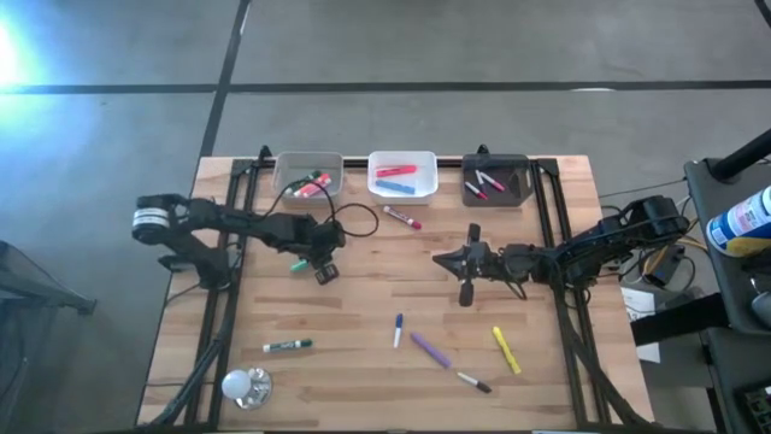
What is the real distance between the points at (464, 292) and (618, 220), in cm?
32.8
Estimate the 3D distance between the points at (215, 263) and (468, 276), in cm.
58.4
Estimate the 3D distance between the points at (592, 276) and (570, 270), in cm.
4.7
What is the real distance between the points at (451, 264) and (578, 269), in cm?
29.2
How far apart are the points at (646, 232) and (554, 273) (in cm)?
19.2
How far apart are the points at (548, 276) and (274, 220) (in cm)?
60.0
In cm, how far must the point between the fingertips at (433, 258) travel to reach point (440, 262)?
2.2
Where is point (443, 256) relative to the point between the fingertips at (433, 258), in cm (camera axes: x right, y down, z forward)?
2.4, -0.7, -1.1
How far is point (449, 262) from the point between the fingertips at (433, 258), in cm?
4.3
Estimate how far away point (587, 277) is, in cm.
89.0
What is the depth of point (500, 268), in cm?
85.2
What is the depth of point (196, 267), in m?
0.876
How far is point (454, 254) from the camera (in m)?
0.893
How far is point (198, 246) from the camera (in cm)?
83.1
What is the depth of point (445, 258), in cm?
90.5
